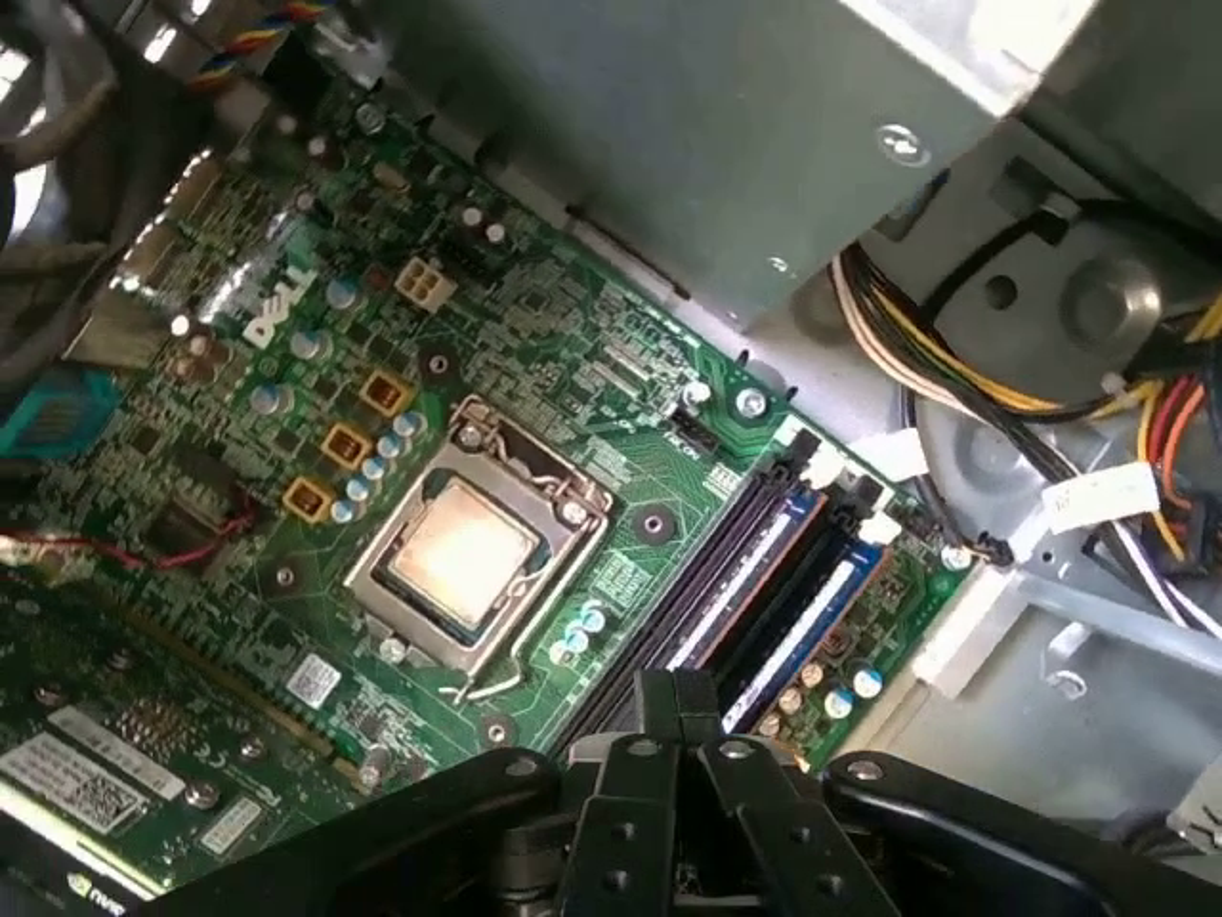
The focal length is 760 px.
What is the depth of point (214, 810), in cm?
16.8
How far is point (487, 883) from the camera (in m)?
0.10
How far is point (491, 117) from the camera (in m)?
0.19
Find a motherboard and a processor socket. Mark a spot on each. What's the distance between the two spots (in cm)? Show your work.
Motherboard: pixel (413, 486), depth ~ 21.0 cm
Processor socket: pixel (499, 524), depth ~ 20.8 cm
Gap in the image plane ~ 2.6 cm
Depth gap = 21.0 - 20.8 = 0.2 cm
Straight-line distance = sqrt(gap in the image plane**2 + depth gap**2) = sqrt(2.6**2 + 0.2**2) = 2.6 cm
